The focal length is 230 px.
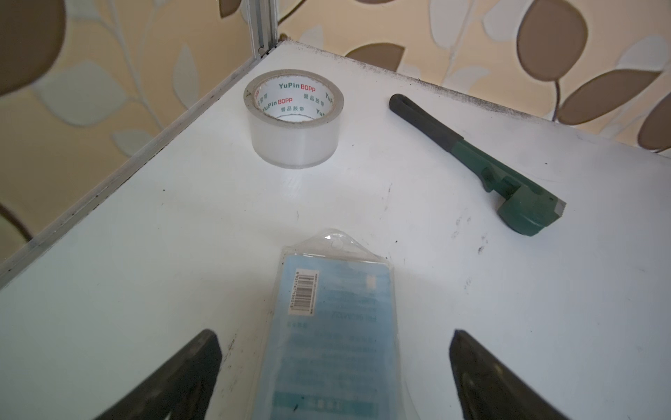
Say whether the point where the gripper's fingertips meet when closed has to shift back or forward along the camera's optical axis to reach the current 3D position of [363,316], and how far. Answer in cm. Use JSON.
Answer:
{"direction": "forward", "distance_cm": 6.4}

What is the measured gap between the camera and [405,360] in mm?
155

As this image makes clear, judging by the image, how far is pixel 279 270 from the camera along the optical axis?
0.588 ft

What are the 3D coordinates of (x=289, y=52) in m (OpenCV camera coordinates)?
(-0.072, -0.234, 0.372)

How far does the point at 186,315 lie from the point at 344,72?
356 millimetres

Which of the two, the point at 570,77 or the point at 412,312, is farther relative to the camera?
the point at 570,77

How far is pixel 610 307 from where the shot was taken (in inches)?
7.74

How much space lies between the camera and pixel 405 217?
0.725 feet

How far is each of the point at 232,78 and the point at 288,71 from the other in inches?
6.48

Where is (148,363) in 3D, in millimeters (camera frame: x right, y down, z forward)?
(-112, 87, 141)

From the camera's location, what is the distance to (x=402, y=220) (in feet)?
0.716

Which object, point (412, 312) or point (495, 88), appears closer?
point (412, 312)

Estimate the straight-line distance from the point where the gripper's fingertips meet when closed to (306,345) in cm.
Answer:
6.4

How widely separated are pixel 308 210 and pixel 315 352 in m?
0.106

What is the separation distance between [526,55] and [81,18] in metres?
0.520

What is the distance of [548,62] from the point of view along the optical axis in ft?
1.134

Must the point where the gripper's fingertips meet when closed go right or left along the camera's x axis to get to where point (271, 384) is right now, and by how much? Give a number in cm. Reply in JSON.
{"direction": "left", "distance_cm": 3.8}

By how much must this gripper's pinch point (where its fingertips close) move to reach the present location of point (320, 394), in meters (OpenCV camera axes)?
(-0.008, 0.051, 0.041)

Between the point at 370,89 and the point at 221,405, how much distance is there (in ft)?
1.191

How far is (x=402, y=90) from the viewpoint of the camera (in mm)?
357

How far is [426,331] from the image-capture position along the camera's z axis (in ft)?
0.546

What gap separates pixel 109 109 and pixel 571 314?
44.3cm

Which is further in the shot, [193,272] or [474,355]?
[193,272]

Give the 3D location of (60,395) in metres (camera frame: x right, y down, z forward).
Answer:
(-0.153, 0.097, 0.130)

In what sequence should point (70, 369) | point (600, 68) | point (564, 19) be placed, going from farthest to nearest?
point (600, 68) → point (564, 19) → point (70, 369)

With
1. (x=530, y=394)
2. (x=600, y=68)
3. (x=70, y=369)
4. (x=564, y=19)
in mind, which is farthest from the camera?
(x=600, y=68)

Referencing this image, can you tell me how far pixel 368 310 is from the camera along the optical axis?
161mm
